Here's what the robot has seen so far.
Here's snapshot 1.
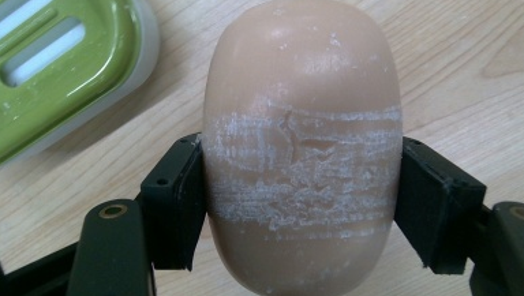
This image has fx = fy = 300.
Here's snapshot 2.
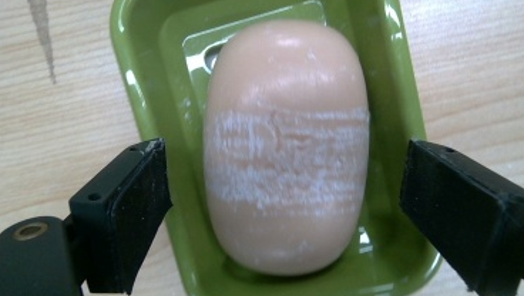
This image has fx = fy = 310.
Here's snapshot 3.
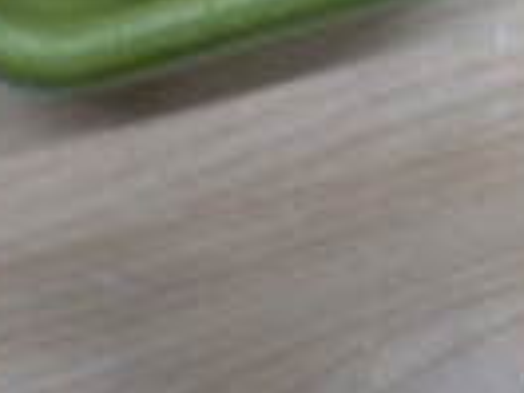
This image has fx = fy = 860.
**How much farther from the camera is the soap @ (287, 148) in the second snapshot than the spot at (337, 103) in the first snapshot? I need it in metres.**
0.023

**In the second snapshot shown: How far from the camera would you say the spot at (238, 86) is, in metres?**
0.084

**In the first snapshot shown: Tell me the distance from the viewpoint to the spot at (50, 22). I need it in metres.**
0.118

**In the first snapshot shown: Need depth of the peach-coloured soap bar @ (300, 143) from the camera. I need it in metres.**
0.064

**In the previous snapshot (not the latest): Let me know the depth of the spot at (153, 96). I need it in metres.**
0.114

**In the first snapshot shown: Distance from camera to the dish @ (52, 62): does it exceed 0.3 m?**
no

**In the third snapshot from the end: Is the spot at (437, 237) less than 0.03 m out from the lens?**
no

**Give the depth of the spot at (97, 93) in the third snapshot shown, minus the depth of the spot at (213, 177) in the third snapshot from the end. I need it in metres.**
0.080

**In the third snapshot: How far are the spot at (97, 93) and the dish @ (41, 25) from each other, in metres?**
0.033

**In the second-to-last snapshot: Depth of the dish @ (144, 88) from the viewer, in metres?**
0.110

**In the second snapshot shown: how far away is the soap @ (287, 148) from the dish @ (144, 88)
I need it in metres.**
0.059

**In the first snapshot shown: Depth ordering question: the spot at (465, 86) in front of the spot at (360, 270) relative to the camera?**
no

